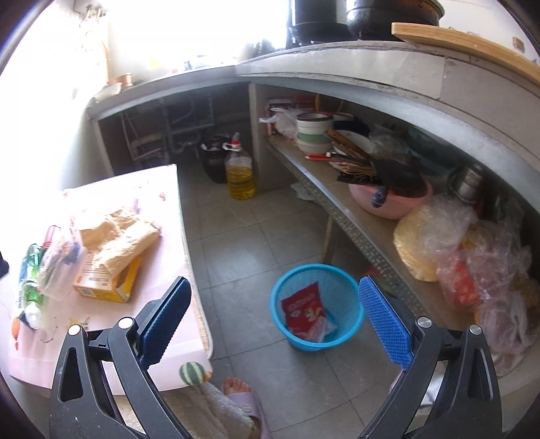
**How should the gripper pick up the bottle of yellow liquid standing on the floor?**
Grasp it gently around the body and keep it upright so that the liquid does not spill.

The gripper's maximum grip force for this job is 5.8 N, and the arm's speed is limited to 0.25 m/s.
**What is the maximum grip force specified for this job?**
5.8 N

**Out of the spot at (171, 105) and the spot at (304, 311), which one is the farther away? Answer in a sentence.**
Between the spot at (171, 105) and the spot at (304, 311), the more distant from the lens is the spot at (171, 105).

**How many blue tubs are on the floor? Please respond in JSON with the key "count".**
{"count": 1}

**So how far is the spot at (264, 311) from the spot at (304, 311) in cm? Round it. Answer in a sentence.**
The Euclidean distance from the spot at (264, 311) to the spot at (304, 311) measures 15 centimeters.

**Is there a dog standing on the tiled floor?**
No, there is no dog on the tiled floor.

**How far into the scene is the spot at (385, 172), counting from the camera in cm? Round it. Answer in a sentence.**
The spot at (385, 172) has a depth from the camera of 46 centimeters.

